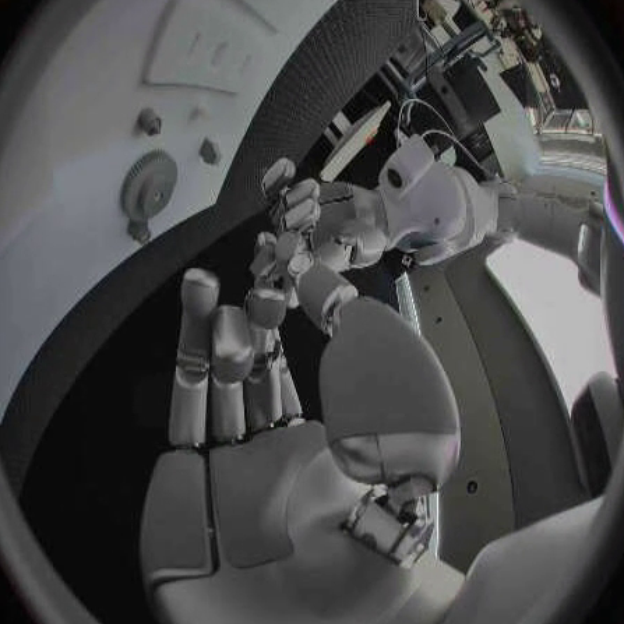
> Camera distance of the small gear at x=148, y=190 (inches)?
Depth: 4.3 inches.
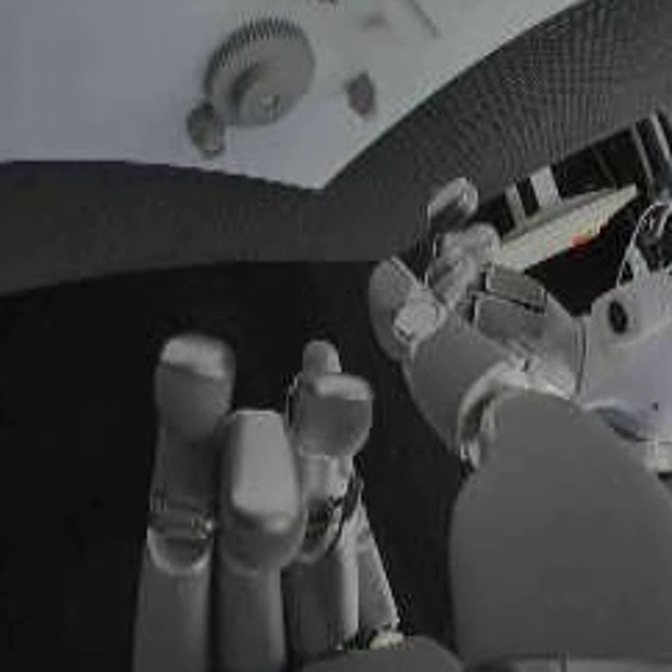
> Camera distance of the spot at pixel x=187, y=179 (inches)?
Depth: 10.2 inches.
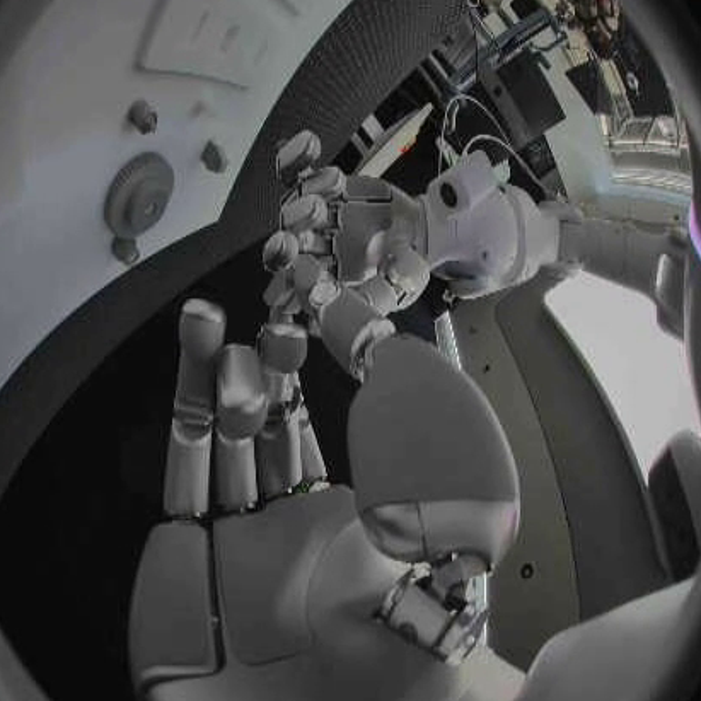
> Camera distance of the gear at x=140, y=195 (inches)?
Depth: 4.0 inches.
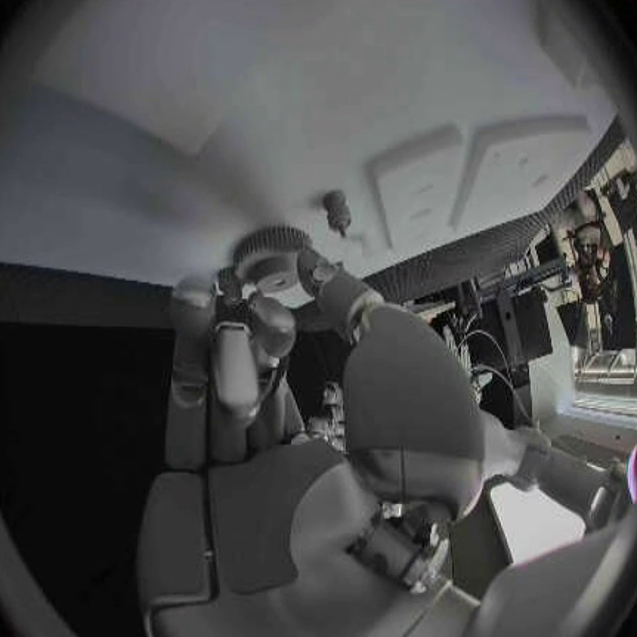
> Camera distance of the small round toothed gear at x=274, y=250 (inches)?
Depth: 4.7 inches.
